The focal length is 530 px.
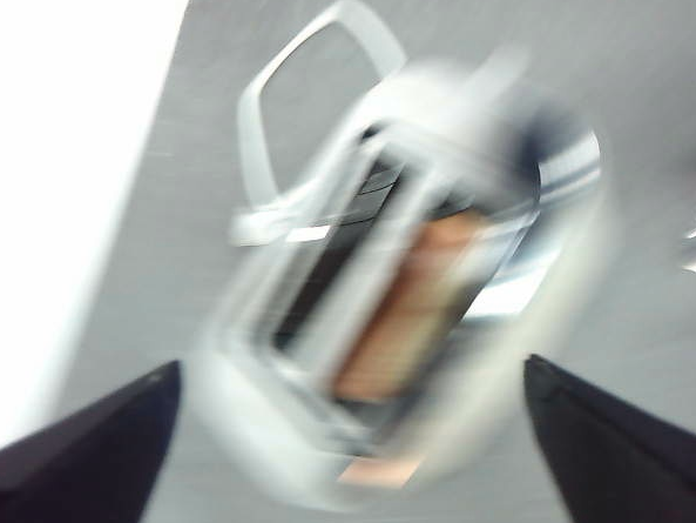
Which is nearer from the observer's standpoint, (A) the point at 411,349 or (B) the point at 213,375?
(A) the point at 411,349

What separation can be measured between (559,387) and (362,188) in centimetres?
23.3

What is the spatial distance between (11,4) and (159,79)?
19.5 centimetres

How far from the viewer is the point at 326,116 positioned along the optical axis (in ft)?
1.85

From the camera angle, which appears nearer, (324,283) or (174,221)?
(324,283)

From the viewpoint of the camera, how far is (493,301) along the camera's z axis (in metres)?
0.29

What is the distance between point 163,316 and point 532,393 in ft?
1.83

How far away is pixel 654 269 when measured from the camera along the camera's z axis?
1.329 ft

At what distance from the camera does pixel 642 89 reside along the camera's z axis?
43.5cm

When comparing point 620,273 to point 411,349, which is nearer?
point 411,349

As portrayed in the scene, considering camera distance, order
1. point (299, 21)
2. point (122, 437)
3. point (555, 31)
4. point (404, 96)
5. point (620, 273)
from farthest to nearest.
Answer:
1. point (299, 21)
2. point (555, 31)
3. point (620, 273)
4. point (404, 96)
5. point (122, 437)

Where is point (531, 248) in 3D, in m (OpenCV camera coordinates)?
(0.098, -0.007, 0.286)

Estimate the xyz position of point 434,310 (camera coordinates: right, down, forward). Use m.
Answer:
(0.047, 0.026, 0.285)

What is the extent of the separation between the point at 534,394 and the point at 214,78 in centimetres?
62.1

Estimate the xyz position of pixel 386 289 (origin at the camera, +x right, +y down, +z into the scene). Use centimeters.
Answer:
(2.2, 1.6, 30.0)

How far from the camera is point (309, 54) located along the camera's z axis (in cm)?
59.3

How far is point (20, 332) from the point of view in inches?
26.92

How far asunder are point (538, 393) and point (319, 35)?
0.55m

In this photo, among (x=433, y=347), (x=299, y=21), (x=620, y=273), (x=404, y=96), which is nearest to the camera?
(x=433, y=347)

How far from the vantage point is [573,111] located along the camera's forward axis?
45.7cm

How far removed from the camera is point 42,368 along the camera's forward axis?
688 millimetres

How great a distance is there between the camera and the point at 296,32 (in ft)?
1.99

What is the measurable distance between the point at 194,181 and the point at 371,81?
9.60 inches
